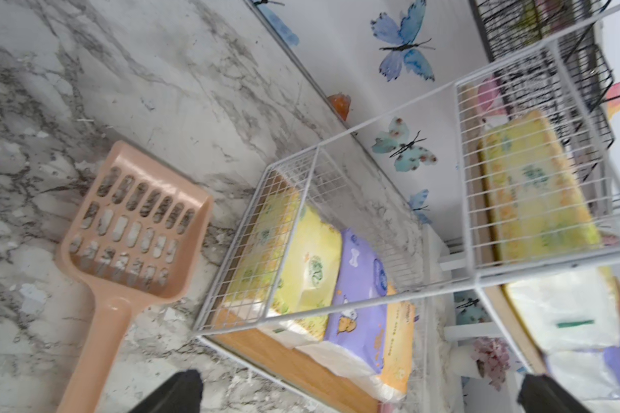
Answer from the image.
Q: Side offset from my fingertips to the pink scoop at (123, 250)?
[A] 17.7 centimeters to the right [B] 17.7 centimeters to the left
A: [B]
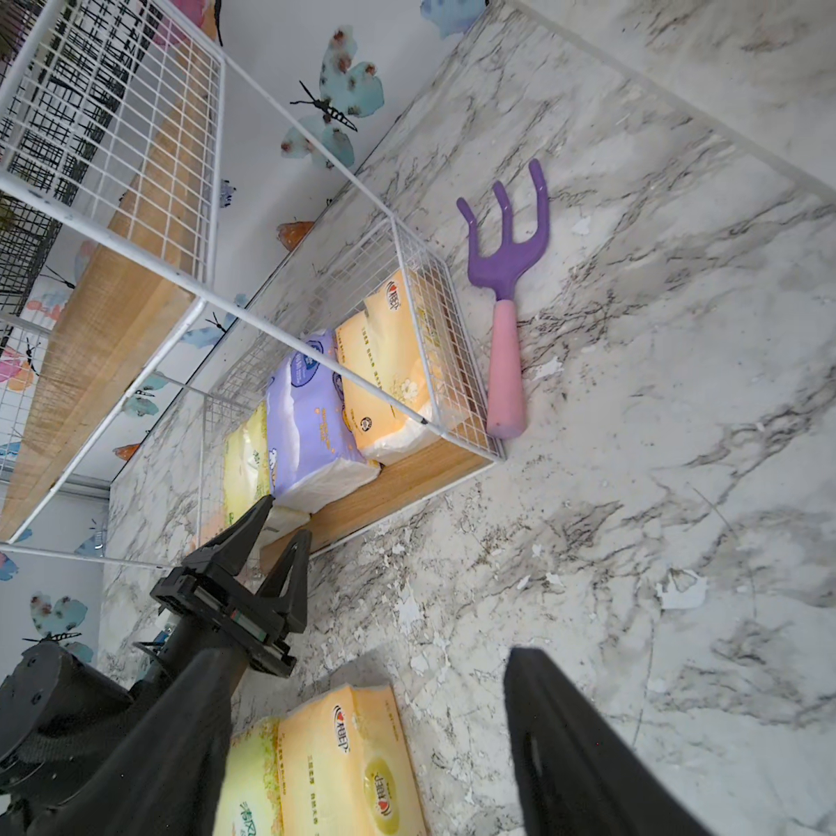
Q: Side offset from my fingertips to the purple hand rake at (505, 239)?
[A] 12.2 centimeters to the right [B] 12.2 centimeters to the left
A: [A]
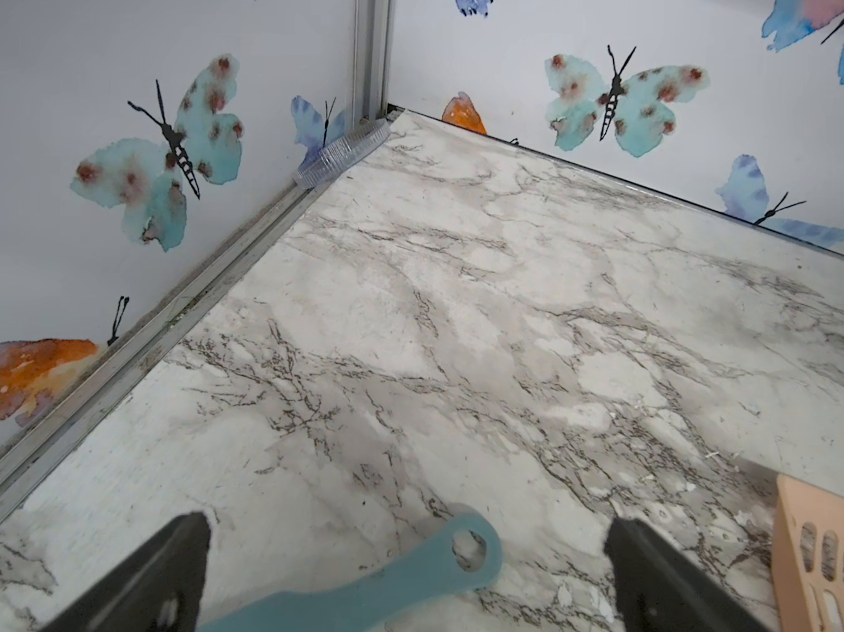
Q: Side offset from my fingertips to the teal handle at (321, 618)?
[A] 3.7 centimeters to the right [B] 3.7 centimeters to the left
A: [B]
